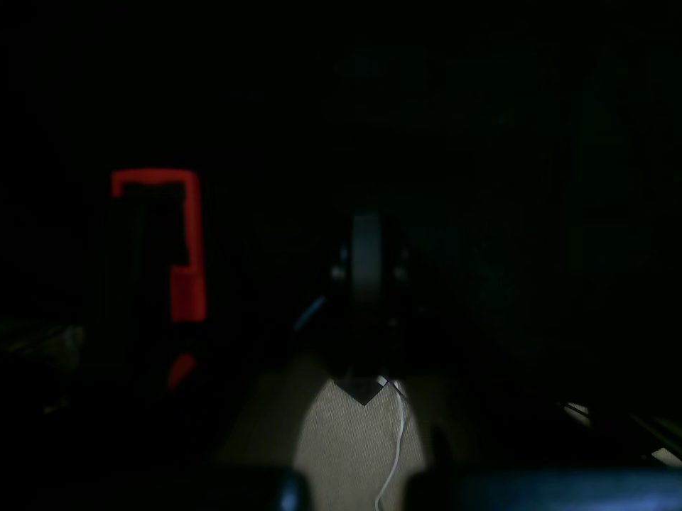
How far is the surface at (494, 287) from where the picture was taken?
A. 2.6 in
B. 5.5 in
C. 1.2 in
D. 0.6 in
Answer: B
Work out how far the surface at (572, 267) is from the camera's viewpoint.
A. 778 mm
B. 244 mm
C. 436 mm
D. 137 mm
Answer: D
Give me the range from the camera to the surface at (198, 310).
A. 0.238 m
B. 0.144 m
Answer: B
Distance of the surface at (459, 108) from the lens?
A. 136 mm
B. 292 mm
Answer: A
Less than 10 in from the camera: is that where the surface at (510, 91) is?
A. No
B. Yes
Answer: B
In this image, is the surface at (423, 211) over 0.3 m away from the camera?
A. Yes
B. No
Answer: B
